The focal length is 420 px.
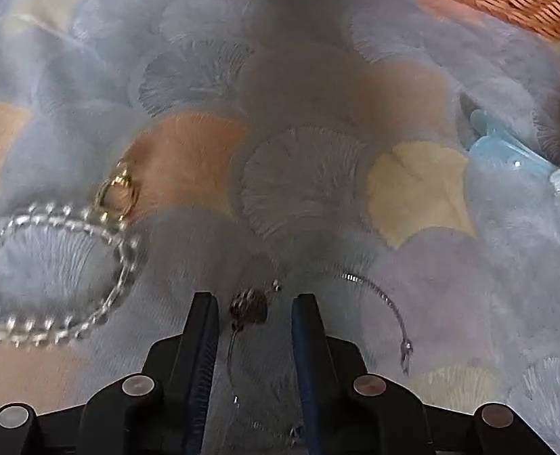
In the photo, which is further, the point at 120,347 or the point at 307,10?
the point at 307,10

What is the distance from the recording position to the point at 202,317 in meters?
0.11

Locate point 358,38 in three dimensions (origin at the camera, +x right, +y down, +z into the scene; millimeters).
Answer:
(40, -93, 190)

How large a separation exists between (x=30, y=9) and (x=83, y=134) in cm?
10.5

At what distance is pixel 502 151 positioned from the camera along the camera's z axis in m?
0.17

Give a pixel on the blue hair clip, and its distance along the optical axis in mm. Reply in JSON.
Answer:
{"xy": [504, 147], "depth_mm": 173}

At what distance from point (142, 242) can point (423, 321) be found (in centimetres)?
10.0

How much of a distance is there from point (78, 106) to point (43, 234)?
0.06 meters

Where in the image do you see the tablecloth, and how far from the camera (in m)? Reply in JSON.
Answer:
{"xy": [200, 59], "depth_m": 0.173}

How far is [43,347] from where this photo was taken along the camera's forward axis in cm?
11.7

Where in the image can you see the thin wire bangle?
(393, 309)

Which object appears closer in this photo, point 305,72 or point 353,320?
point 353,320

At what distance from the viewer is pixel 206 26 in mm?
182

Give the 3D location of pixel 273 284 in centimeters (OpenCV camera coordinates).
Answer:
(-0.2, 1.9, 13.6)

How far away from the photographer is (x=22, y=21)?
0.17 m

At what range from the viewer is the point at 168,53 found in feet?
0.57

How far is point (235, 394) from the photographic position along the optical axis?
12.1 cm

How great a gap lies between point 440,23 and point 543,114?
3.05 inches

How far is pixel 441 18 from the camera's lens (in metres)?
0.21

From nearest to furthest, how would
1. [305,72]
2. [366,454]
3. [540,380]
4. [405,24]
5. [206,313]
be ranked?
[366,454]
[206,313]
[540,380]
[305,72]
[405,24]
